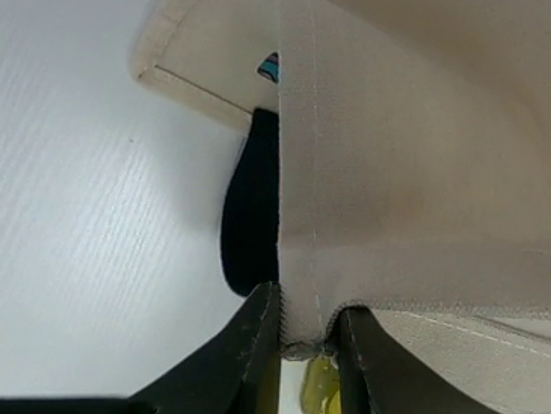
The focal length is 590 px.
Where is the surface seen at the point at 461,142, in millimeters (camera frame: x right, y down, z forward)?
(50, -17, 157)

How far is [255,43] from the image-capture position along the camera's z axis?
28.1cm

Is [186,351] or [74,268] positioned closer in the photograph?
[74,268]

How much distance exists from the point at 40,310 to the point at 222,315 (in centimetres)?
10.0

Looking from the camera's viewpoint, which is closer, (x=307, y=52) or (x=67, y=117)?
(x=307, y=52)

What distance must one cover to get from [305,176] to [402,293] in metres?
0.037

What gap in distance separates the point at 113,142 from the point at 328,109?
0.514 ft

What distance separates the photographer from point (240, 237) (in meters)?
0.308

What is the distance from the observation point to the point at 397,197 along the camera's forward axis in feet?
0.489

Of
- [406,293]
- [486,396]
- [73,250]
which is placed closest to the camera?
[406,293]

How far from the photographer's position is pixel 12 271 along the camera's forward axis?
0.280 meters

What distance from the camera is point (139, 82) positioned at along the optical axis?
10.76 inches

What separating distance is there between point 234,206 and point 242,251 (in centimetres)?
2.4

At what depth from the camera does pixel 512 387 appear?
17.8cm

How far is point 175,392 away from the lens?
8.4 cm

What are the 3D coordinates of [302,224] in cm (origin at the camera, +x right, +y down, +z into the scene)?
(0.7, 0.4, 14.3)

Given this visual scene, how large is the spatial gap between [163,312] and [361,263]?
0.210 metres

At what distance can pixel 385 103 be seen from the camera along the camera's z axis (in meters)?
0.155

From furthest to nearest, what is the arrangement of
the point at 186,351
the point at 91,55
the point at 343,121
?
the point at 186,351 > the point at 91,55 > the point at 343,121

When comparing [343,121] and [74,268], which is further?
[74,268]

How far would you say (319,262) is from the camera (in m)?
0.139

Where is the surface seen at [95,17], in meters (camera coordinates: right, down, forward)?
(-0.076, -0.080, 0.256)

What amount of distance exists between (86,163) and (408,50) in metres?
0.170
